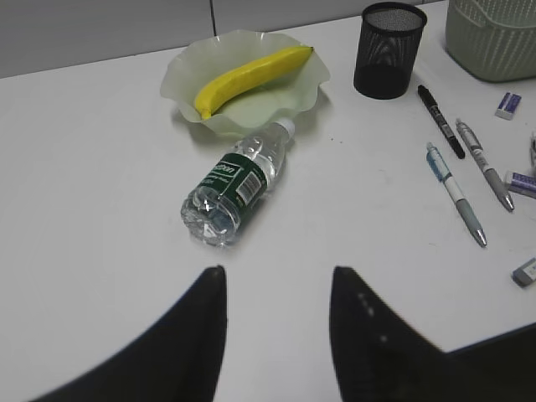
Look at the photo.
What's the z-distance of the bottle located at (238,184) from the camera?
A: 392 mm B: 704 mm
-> A
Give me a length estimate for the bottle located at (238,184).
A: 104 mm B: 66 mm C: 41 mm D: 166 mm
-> D
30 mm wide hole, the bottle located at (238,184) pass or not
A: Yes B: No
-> B
